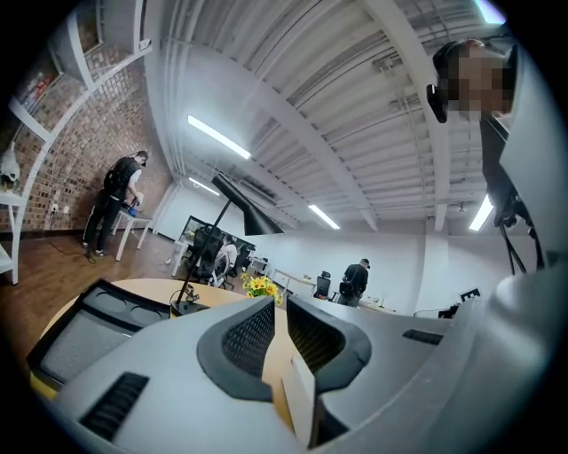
- Which of these two is further from the camera: the spot at (313, 241), the spot at (257, 282)?
= spot at (313, 241)
- What depth would a depth sensor at the camera report for the spot at (257, 151) in centimetres? Just the number.
= 266
- Is the separation between the spot at (351, 261) and the camera under 200 cm?
= No.
- Taking 430 cm as the threshold, is the spot at (351, 150) beyond it from the camera?
= No.
